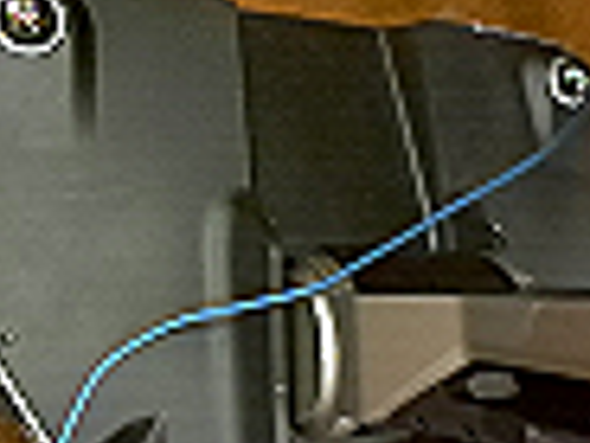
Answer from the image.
Operator: Could you estimate how far the surface at (x=144, y=35) is from the camera, in centimetres?
Robot: 45.4 centimetres
Operator: How far into the scene is the surface at (x=580, y=16), counting from the camera, in centimetres?
Robot: 112.6 centimetres
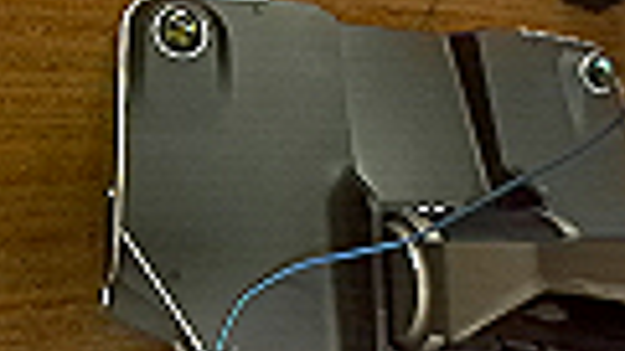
Operator: Could you estimate how far the surface at (x=400, y=332) is from the camera, in centimetres?
Robot: 39.4 centimetres
Operator: How far into the scene is the surface at (x=431, y=7), counting from the camera, in centimetres?
Robot: 76.7 centimetres
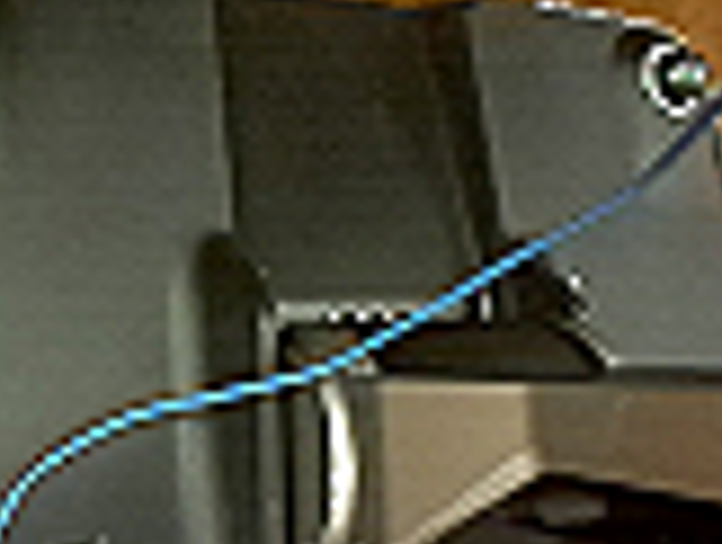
Operator: Could you estimate how far the surface at (x=4, y=494) is from the camera, in centimetres?
Robot: 36.9 centimetres
Operator: How far into the scene is the surface at (x=66, y=539), counting from the camera, in centimetres?
Robot: 37.5 centimetres
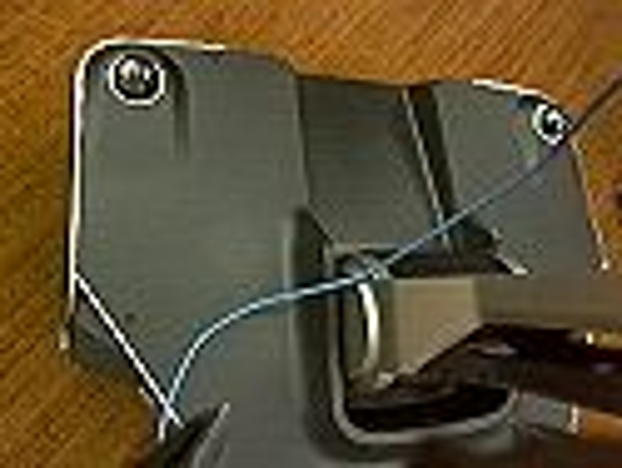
Operator: Could you estimate how far the surface at (x=584, y=201) is from the camera, in centimetres?
Robot: 63.8 centimetres
Operator: How far into the scene is the surface at (x=121, y=77), counting from the camera, in centimetres?
Robot: 42.7 centimetres
